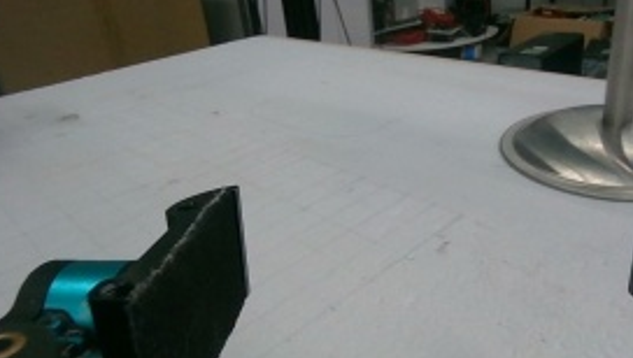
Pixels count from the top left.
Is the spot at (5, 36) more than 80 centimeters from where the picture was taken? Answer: Yep
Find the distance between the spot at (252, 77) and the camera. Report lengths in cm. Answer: 59.5 centimeters
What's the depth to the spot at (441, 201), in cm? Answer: 28.1 centimeters
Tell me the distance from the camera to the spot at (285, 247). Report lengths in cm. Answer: 26.3 centimeters
